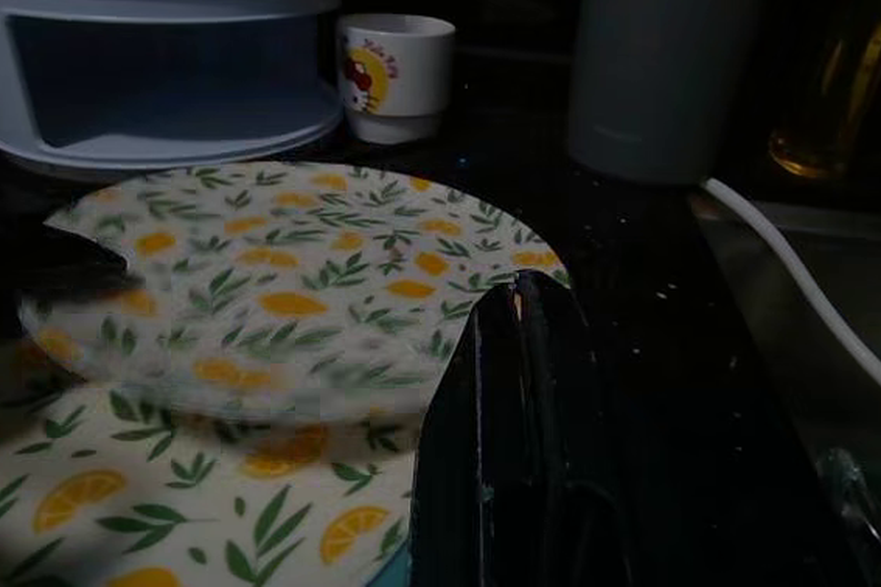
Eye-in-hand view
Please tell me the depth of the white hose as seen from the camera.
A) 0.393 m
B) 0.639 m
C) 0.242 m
A)
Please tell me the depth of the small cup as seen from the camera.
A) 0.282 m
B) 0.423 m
B)
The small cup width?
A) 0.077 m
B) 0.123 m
A)
